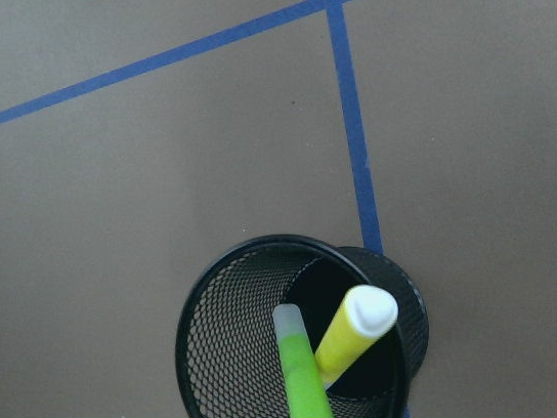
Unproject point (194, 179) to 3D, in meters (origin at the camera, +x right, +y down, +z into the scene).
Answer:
(-0.055, -0.019, 0.308)

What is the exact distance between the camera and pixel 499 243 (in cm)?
23.4

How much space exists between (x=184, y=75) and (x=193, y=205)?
3.50 inches

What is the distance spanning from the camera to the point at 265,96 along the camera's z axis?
292 millimetres

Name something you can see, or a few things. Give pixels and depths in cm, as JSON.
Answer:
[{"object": "yellow pen", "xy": [355, 333], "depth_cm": 13.5}, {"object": "green pen", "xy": [306, 388], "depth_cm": 16.6}, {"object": "cup", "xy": [216, 363], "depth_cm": 21.2}]

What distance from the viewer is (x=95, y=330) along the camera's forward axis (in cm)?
33.0

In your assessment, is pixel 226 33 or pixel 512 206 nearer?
pixel 512 206

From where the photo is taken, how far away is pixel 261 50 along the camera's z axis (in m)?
0.30

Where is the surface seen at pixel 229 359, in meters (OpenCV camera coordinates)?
(-0.022, 0.069, 0.219)

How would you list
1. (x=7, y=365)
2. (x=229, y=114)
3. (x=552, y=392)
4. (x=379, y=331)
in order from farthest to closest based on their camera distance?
(x=7, y=365) > (x=229, y=114) > (x=552, y=392) > (x=379, y=331)

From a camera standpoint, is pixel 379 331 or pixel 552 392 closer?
pixel 379 331

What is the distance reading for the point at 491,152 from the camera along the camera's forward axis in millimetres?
239

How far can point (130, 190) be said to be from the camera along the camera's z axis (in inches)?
12.92

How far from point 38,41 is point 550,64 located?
36.4cm

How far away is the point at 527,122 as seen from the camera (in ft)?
0.77

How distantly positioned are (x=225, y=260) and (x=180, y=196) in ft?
0.43

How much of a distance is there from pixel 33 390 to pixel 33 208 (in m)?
0.13

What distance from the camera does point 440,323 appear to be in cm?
24.2
